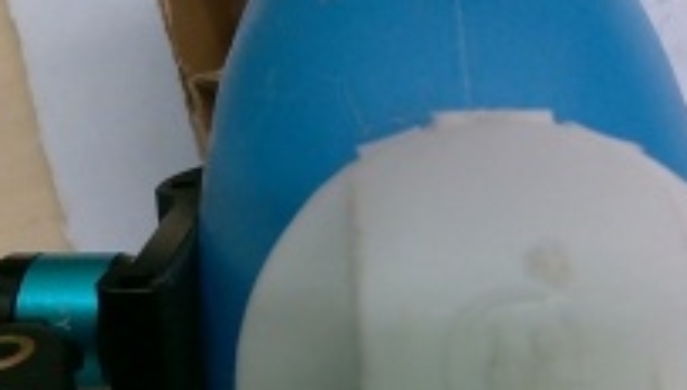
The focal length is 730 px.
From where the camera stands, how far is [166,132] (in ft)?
1.386

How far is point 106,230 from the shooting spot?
1.399ft

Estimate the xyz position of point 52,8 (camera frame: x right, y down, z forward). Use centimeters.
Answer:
(-16.8, -10.8, 43.0)

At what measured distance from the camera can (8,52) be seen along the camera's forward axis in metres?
0.437

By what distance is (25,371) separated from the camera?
0.230ft

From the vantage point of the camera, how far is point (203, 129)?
0.249 meters

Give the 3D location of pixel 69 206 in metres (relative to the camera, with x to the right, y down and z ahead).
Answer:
(-0.158, 0.007, 0.429)

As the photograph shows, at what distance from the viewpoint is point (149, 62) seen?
424 mm

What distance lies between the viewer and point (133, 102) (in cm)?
42.4

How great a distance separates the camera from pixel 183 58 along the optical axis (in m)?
0.250

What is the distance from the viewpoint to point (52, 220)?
0.433 m

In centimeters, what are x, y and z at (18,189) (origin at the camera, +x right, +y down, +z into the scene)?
(-19.1, -0.3, 43.6)

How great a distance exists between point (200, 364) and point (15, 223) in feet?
1.276
